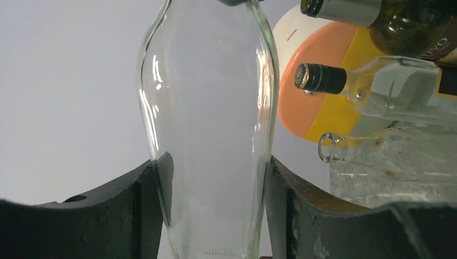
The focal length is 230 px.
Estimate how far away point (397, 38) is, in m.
0.23
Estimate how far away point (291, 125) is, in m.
0.42
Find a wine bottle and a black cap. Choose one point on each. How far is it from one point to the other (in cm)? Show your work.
Wine bottle: at (408, 154), depth ≈ 21.1 cm
Black cap: at (319, 77), depth ≈ 24.0 cm
Offset across the image ≈ 10.4 cm
Depth offset = 24.0 - 21.1 = 2.9 cm
Total distance = √(offset across the image² + depth offset²) = √(10.4² + 2.9²) = 10.8 cm
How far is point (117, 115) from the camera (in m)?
0.60
